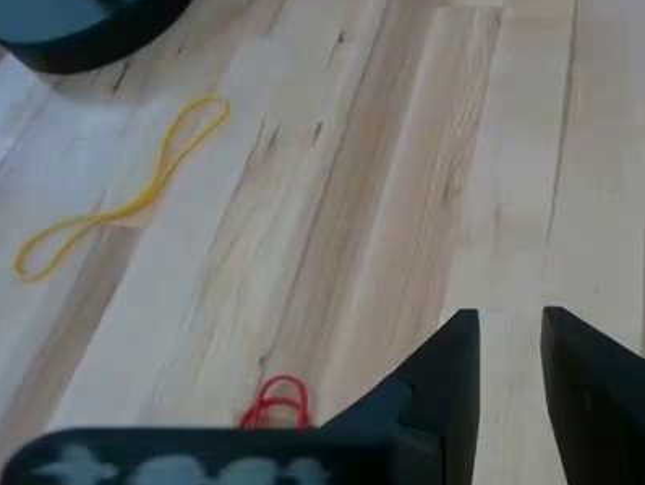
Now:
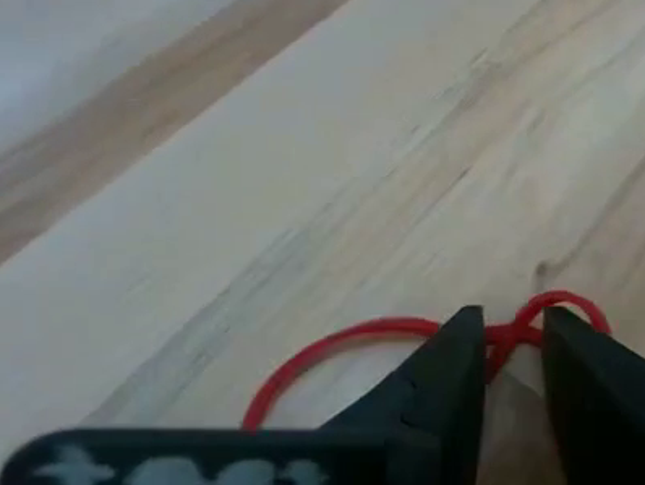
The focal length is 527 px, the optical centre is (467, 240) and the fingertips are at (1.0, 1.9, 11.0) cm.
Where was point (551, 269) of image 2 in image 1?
[265, 357]
